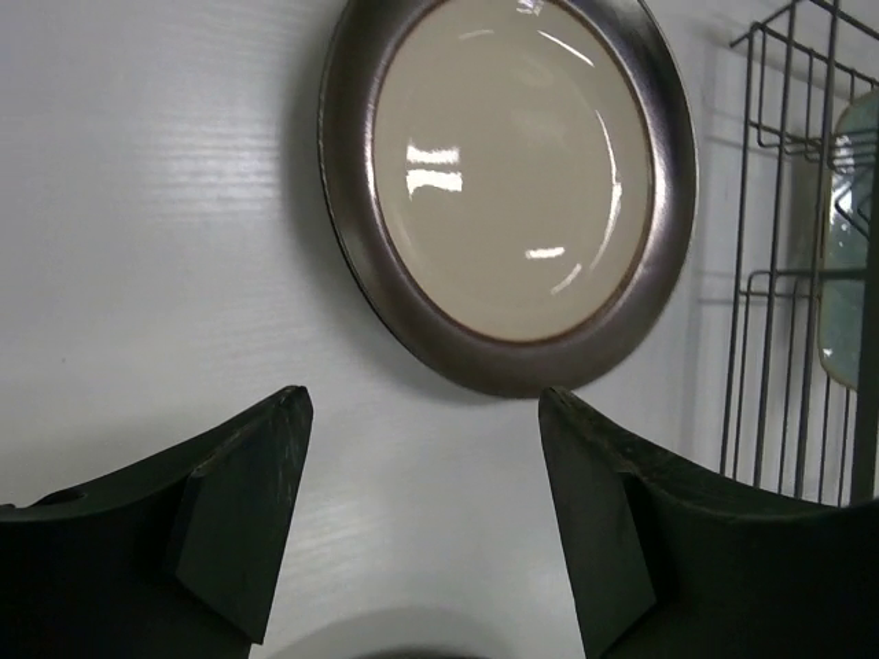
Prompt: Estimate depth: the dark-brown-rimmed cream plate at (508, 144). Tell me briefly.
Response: The depth is 26.4 centimeters.

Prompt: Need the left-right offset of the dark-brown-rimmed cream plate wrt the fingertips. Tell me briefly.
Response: It comes to 3.8 centimeters to the right.

